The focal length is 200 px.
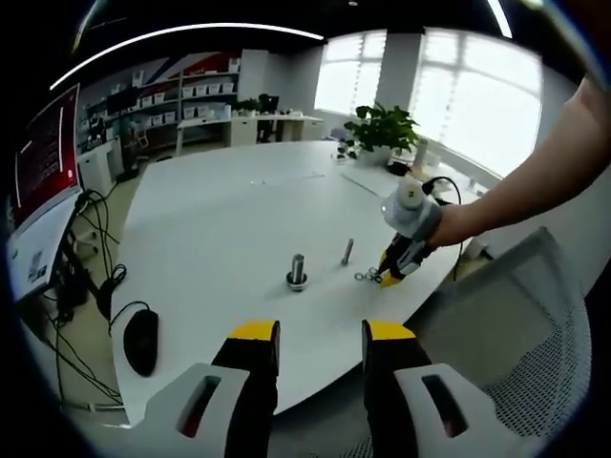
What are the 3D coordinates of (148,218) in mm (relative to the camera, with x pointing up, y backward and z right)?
(42, -420, -479)

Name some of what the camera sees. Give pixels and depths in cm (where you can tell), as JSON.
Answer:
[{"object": "black mouse", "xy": [141, 340]}, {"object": "potted plant", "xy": [382, 129], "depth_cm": 89.1}, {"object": "stud", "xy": [296, 273], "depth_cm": 31.5}, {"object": "washers", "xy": [367, 277], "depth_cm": 37.8}, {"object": "bolt", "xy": [347, 251], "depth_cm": 38.0}]

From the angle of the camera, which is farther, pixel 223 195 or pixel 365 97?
pixel 365 97

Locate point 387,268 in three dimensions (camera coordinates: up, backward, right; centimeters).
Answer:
(-6.8, -36.8, 13.2)

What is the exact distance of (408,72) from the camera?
203.6 centimetres

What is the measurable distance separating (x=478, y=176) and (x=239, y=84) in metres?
5.39

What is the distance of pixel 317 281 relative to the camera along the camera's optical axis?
14.06 inches

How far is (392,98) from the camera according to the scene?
241.5 cm

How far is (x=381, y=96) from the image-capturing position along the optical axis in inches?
100.44

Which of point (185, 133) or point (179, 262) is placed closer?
point (179, 262)

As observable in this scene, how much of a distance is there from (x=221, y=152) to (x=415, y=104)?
8.856 feet

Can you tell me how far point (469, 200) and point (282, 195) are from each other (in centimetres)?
105.5

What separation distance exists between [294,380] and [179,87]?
562.1 cm

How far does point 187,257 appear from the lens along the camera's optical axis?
1.137 ft

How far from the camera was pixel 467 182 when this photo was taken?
1347 mm

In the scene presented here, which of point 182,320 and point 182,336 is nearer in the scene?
point 182,336

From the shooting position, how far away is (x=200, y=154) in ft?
2.96

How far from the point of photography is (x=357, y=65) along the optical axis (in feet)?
8.96
